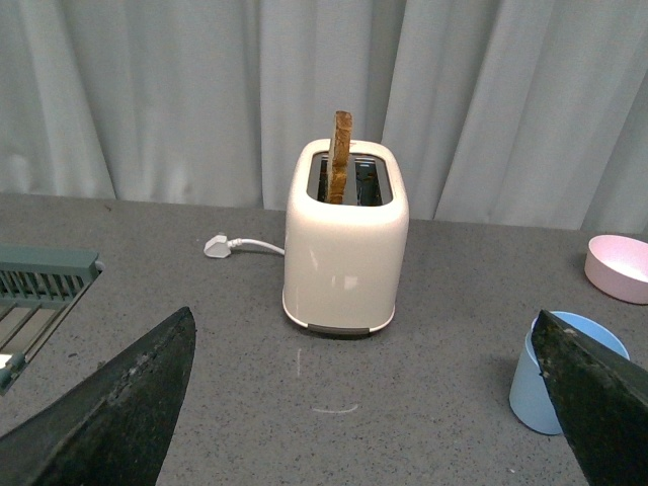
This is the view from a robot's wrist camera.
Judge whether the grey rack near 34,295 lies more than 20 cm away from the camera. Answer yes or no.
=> Yes
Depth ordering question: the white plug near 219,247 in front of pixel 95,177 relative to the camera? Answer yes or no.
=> Yes
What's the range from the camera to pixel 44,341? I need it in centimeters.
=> The camera is 45.0 cm from pixel 44,341.
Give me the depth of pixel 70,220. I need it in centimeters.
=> The depth is 67.0 cm.
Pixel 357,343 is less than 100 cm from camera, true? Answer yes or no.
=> Yes
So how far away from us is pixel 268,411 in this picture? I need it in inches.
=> It's roughly 15.4 in from the lens.
